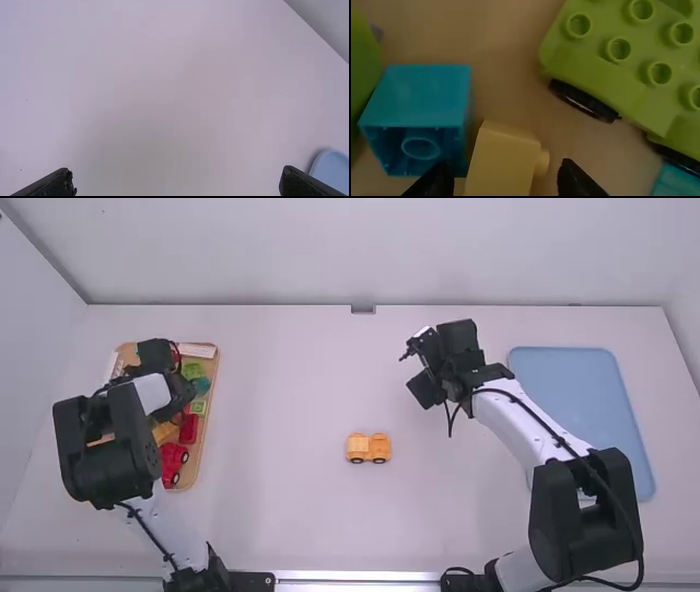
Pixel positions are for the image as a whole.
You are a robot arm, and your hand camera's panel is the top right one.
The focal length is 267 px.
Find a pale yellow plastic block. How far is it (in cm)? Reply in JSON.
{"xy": [498, 181], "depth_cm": 8.1}
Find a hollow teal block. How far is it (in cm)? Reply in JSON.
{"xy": [421, 92], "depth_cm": 9.1}
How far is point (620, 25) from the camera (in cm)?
9.5
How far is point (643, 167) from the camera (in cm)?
11.2
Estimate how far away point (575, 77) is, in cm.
8.7
